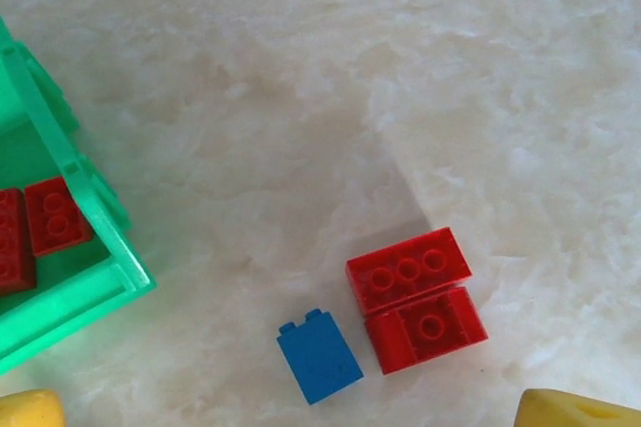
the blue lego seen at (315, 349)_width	3.1 cm.
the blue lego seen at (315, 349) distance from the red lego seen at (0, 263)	19.2 cm.
